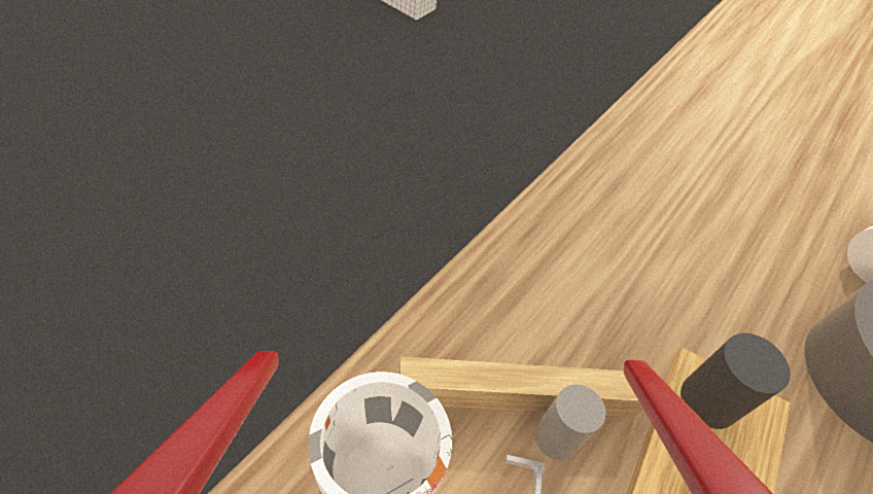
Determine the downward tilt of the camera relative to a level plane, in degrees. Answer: 52°
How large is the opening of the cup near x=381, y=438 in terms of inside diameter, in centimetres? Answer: 5.2 cm
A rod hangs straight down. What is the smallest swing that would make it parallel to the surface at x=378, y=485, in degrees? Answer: 90°
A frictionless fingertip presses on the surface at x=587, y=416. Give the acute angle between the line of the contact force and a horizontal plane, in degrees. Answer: 90°
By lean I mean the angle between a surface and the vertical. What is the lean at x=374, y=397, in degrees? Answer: 3°
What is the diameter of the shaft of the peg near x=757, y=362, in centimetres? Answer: 3.4 cm
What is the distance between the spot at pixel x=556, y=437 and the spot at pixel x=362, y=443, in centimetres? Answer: 10.1 cm
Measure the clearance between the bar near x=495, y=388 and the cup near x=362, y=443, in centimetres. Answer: 1.4 cm
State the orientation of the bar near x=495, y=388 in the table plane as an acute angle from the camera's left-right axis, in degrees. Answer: 1°
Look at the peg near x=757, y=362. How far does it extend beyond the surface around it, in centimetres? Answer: 5.1 cm
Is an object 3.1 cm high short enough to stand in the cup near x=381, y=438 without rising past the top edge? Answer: yes
